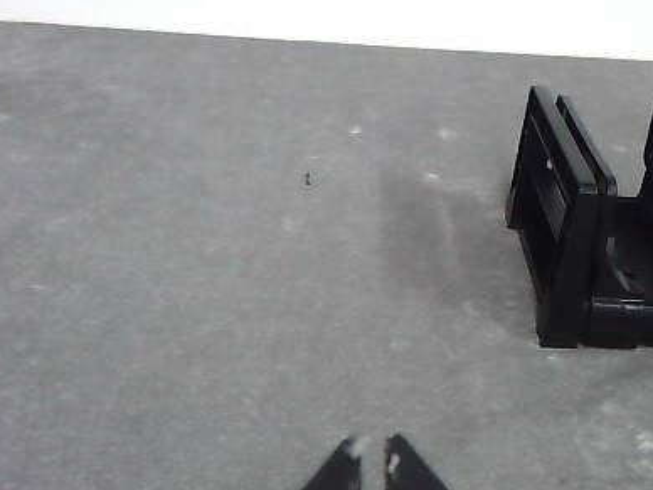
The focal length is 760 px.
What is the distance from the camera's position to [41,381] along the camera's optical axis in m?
0.307

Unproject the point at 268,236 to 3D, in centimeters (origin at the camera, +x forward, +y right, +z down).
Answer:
(41.0, -3.1, -0.4)

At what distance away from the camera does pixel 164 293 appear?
36.2 centimetres

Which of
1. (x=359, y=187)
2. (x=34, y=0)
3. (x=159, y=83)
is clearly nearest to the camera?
(x=359, y=187)

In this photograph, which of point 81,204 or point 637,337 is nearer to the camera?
point 637,337

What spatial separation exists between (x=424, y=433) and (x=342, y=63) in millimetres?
446

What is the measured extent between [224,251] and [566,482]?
0.205 metres

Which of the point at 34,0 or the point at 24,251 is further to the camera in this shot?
the point at 34,0

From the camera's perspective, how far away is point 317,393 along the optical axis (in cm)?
30.4

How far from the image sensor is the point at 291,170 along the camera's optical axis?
481 millimetres

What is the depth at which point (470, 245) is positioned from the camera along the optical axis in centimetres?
41.0

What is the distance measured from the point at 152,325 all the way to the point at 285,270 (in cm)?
7.4

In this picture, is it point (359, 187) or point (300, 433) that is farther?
point (359, 187)

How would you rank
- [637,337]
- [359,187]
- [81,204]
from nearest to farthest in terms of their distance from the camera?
[637,337], [81,204], [359,187]

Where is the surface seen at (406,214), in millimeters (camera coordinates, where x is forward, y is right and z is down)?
(436, 46, -17)

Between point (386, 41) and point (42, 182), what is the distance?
14.82 inches

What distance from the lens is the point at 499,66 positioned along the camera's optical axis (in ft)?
2.223

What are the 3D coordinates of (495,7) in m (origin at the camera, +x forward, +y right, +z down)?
(0.699, 0.154, -0.216)

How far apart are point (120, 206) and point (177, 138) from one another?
9.8cm

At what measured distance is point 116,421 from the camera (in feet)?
0.948

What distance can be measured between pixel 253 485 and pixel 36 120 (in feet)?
1.176

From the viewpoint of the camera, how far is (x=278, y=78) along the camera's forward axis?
2.056ft

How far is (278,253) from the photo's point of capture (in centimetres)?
39.5
